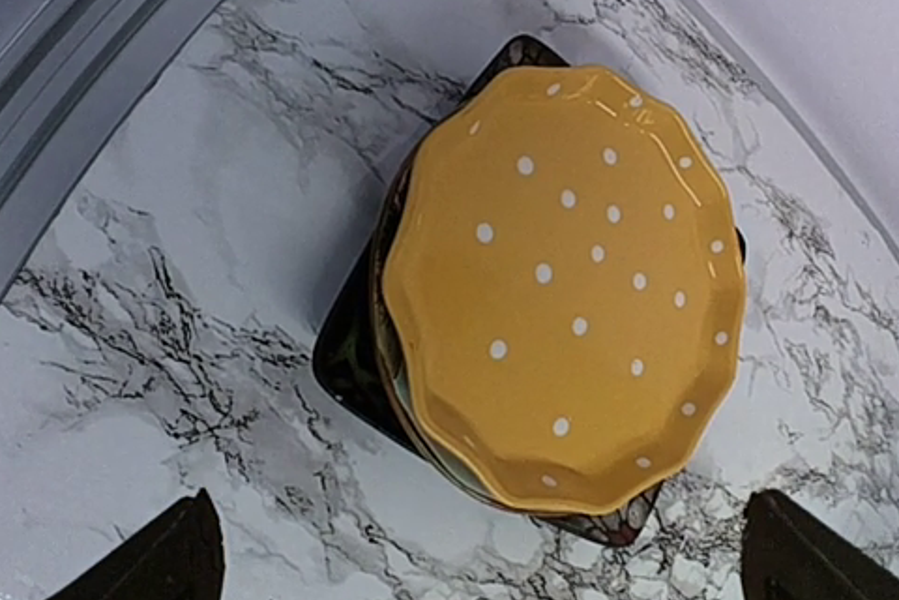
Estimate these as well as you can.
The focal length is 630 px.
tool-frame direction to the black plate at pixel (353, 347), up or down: Down.
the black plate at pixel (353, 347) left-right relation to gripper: Left.
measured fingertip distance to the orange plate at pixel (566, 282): 7.2 inches.
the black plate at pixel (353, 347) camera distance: 9.4 inches.
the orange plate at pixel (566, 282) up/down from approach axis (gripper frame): 2.0 inches down.
